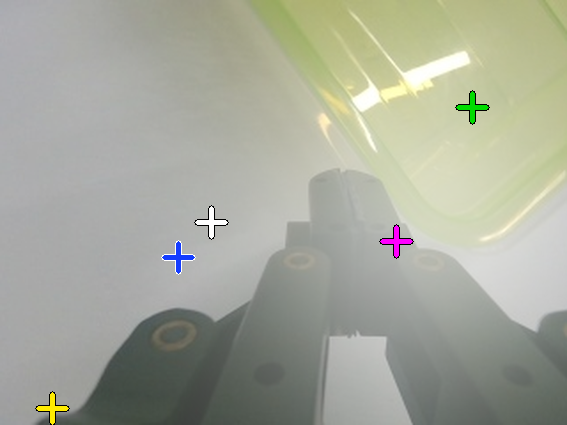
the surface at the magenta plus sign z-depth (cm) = 8.2
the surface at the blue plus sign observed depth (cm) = 13.3
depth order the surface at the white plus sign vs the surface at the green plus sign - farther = surface at the green plus sign
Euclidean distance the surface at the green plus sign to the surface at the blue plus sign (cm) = 13.6
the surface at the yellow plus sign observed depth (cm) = 12.3
